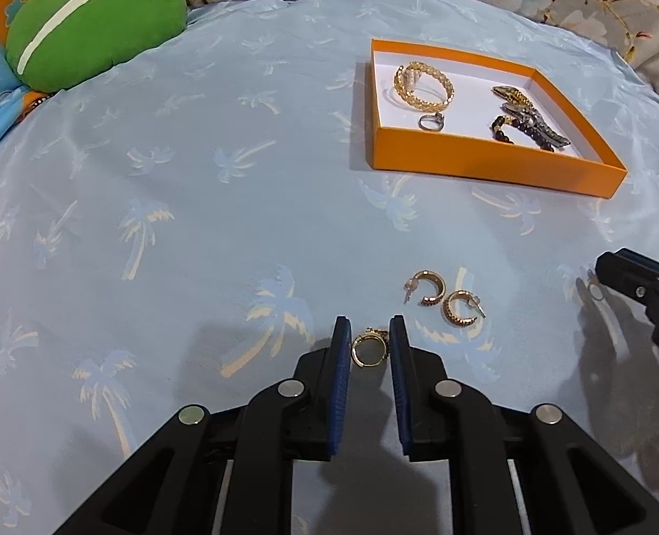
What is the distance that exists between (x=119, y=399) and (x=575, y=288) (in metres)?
0.243

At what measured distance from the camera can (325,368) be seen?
0.306 feet

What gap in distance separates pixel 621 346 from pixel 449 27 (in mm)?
489

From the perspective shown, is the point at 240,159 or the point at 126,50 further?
the point at 126,50

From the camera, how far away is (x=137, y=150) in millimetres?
224

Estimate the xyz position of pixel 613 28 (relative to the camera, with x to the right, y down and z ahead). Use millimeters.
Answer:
(566, -483, 337)

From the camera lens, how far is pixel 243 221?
0.179 m

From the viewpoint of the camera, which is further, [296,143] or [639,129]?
[639,129]

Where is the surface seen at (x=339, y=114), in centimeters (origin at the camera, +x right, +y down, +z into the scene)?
(0.6, -12.4, 24.6)

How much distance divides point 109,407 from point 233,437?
0.093 meters

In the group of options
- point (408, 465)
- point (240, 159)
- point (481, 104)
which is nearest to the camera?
point (408, 465)

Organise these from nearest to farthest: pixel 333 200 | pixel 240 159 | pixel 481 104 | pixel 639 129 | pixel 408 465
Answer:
pixel 408 465
pixel 333 200
pixel 240 159
pixel 481 104
pixel 639 129

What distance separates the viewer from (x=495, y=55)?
361 millimetres

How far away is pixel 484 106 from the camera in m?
0.267

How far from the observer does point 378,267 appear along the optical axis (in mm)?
161

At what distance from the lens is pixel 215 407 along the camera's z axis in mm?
121

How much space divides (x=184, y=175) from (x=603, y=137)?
42.5 centimetres

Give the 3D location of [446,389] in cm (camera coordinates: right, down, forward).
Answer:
(3.0, 3.3, 7.8)

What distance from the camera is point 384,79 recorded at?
288mm

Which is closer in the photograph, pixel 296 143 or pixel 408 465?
pixel 408 465

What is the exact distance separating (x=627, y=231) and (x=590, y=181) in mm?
52

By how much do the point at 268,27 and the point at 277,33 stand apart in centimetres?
2.9

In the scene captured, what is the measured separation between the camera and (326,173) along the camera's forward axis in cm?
20.2
